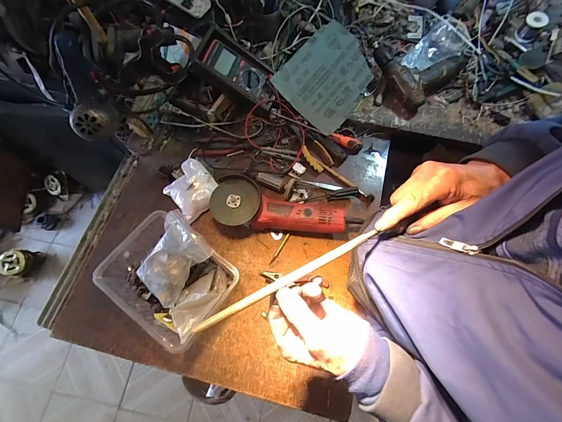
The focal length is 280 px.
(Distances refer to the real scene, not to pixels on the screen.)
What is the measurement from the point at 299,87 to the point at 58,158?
0.948 m

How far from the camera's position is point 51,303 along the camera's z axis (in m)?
0.563

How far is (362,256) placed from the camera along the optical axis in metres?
0.357

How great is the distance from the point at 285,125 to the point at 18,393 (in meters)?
1.552

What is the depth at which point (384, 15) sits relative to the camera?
816mm

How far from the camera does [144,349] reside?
52.5 cm

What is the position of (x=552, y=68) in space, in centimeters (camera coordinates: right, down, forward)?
(72.0, -37.7, 73.0)

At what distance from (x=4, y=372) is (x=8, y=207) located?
2.330ft

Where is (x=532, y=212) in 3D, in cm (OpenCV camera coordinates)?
(19.5, 0.1, 21.3)

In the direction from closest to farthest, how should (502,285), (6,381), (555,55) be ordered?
(502,285) < (555,55) < (6,381)

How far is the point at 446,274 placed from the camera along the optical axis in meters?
0.273

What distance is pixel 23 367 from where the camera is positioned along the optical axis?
1.189 metres

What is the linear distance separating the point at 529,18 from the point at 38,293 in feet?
6.940

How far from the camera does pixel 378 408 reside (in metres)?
0.274

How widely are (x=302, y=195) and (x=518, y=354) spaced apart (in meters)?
0.479

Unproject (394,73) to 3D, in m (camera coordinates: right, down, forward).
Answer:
(0.277, -0.337, 0.675)

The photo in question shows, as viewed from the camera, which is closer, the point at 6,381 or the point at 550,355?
the point at 550,355

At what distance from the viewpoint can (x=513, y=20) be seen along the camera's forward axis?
0.806 meters

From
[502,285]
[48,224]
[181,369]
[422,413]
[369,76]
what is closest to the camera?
[502,285]

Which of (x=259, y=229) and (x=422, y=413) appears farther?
(x=259, y=229)

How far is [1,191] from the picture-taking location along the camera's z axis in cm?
121.3

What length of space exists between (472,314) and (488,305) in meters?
0.014

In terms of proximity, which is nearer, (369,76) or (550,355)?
(550,355)
